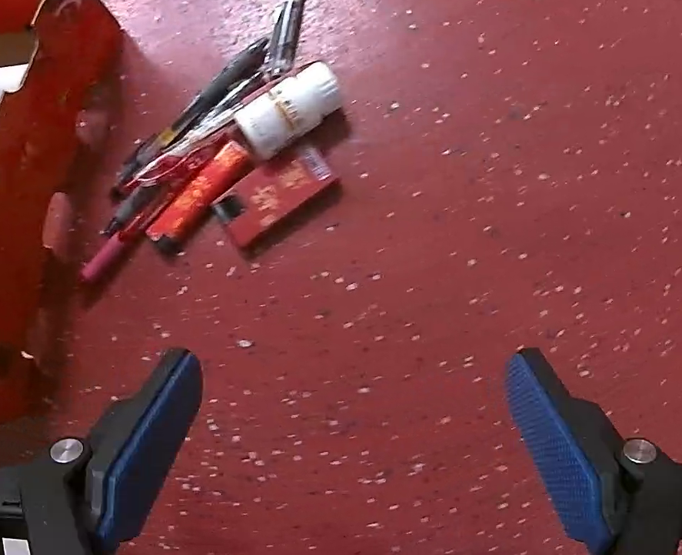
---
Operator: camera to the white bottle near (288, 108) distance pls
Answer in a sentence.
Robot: The depth is 24 centimeters.
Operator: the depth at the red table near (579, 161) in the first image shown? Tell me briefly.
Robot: About 26 centimeters.
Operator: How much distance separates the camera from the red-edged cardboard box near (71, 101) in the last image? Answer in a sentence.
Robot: The red-edged cardboard box near (71, 101) in the last image sits about 26 centimeters away.
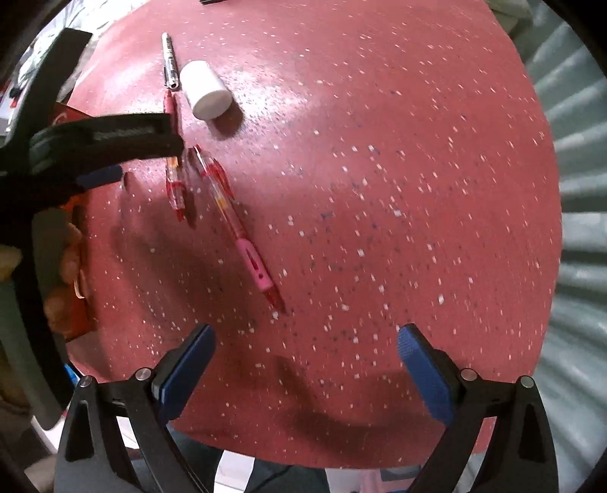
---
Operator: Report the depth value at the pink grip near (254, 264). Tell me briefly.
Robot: 17 centimeters.
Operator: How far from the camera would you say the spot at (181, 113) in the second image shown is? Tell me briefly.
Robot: Close to 17 centimeters.
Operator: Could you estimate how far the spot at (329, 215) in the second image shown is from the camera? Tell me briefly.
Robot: Close to 16 centimeters.
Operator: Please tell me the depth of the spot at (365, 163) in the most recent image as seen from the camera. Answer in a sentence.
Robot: It's roughly 15 centimeters from the lens.
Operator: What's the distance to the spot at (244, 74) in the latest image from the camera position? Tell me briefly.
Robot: Roughly 16 centimeters.
